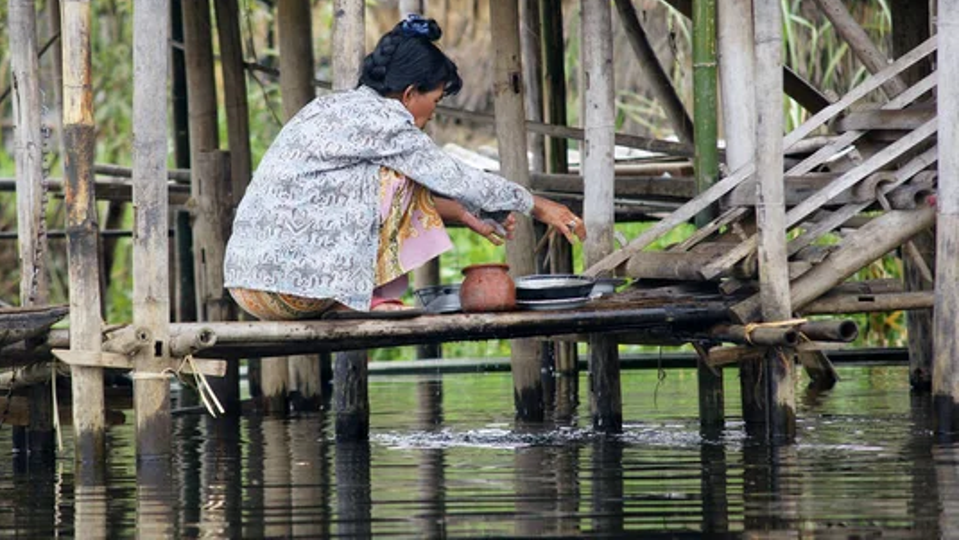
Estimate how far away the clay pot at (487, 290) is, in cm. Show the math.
Endpoints: (459, 288), (515, 288)
Physical size ≈ 20.3 cm
Size in the image = 515 - 459 = 56 px
Focal length ≈ 3980 px
Depth = focal length * physical size / size in the image = 3980 * 20.3 / 56 = 1442.8 cm
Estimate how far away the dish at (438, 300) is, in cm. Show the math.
Endpoints: (414, 295), (459, 292)
Physical size ≈ 16.8 cm
Size in the image = sqrt((459 - 414)^2 + (295 - 292)^2) = 45 px
Depth = focal length * physical size / size in the image = 3980 * 16.8 / 45 = 1485.9 cm
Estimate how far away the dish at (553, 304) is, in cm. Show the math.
Endpoints: (517, 305), (588, 302)
Physical size ≈ 26.2 cm
Size in the image = sqrt((588 - 517)^2 + (305 - 302)^2) = 71 px
Depth = focal length * physical size / size in the image = 3980 * 26.2 / 71 = 1468.7 cm
